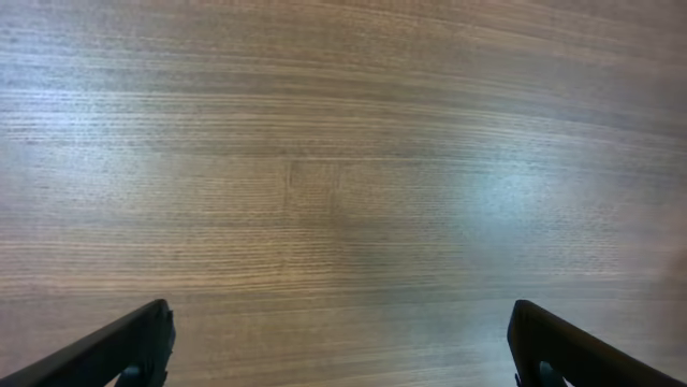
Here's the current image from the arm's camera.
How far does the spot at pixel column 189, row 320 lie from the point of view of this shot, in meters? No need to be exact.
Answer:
In this image, the depth of the spot at pixel column 189, row 320 is roughly 0.26 meters.
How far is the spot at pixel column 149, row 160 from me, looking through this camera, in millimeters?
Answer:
From the lens, the spot at pixel column 149, row 160 is about 234 millimeters away.
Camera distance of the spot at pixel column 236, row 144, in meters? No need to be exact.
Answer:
Seen from the camera, the spot at pixel column 236, row 144 lies at a depth of 0.25 meters.
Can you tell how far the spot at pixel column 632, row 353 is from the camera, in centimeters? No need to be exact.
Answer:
The camera sees the spot at pixel column 632, row 353 at a depth of 38 centimeters.
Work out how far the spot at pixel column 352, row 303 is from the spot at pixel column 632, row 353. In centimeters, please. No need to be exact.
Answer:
The direct distance between the spot at pixel column 352, row 303 and the spot at pixel column 632, row 353 works out to 33 centimeters.
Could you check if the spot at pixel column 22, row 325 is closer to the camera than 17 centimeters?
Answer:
no
